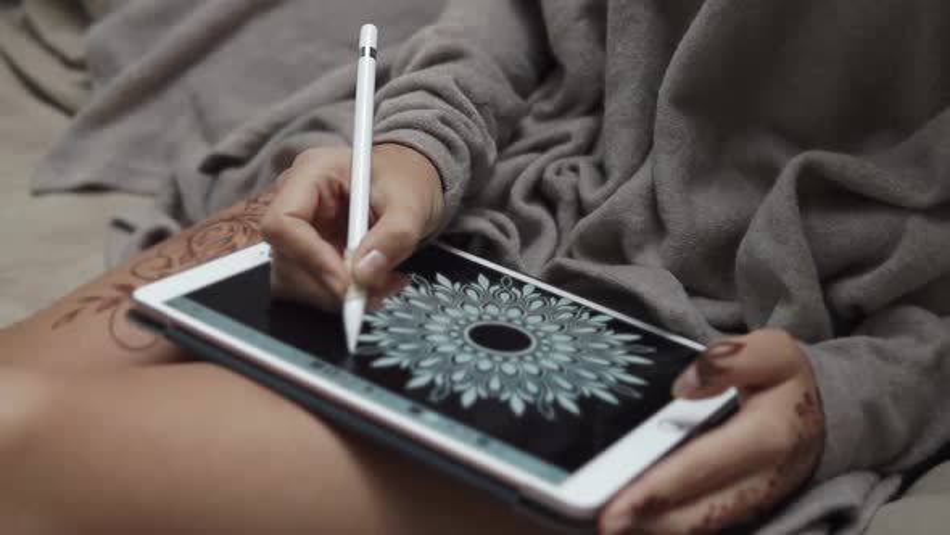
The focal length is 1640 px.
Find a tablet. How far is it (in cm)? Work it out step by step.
Position in the image: (462, 369)
Endpoints: (139, 292), (709, 423)
Apparent size = sqrt((709 - 139)^2 + (423 - 292)^2) = 585 px
Actual size: about 27.2 cm
Depth = focal length * actual size / apparent size = 1640 * 27.2 / 585 = 76.3 cm
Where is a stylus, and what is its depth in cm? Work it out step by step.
Position in the image: (359, 173)
Endpoints: (350, 350), (369, 24)
Apparent size = sqrt((369 - 350)^2 + (350 - 24)^2) = 327 px
Actual size: about 16.5 cm
Depth = focal length * actual size / apparent size = 1640 * 16.5 / 327 = 82.8 cm
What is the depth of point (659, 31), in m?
0.932
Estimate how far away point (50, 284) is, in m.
1.026
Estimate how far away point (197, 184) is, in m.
1.092
